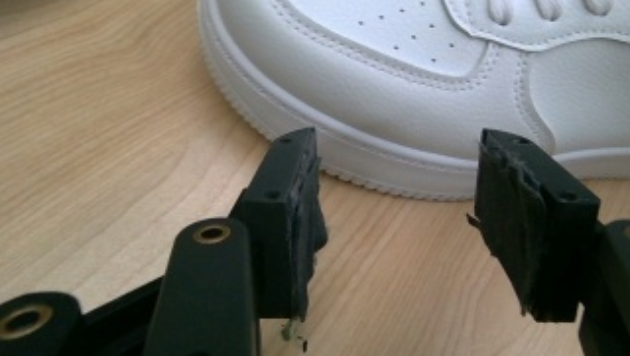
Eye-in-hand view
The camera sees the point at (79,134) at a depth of 6.1 in.
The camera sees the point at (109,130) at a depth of 6.2 in.
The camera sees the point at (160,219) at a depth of 5.9 in.
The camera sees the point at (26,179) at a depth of 5.8 in.
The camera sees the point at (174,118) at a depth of 6.5 in.
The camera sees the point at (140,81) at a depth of 6.6 in.
